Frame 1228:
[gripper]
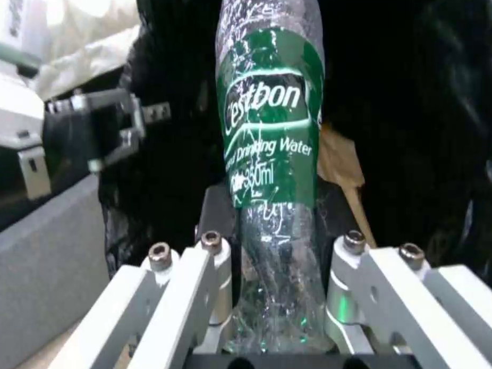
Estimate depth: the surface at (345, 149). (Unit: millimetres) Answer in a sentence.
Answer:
Its depth is about 282 mm.
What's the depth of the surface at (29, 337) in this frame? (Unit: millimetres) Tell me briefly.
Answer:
466 mm or so.
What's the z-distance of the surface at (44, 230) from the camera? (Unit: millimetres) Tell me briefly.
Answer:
Depth: 443 mm.
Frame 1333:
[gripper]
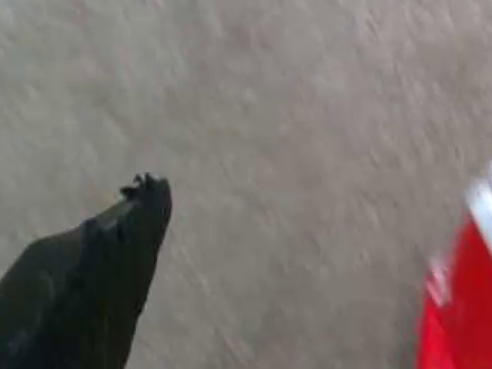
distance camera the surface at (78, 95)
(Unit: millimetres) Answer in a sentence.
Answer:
The surface at (78, 95) sits about 232 mm away.
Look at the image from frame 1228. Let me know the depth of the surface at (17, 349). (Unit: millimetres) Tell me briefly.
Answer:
Maybe 460 mm.
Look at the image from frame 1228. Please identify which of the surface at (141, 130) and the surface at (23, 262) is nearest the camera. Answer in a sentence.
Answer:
The surface at (141, 130) is closer.
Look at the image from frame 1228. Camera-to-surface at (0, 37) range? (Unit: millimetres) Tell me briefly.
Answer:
Roughly 149 mm.
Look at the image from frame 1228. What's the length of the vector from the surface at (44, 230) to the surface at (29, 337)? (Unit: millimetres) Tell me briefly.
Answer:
roughly 159 mm
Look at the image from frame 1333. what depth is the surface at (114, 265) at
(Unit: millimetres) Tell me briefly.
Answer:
About 108 mm from the camera.
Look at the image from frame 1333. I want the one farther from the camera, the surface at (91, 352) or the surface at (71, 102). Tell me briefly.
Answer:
Probably the surface at (71, 102).
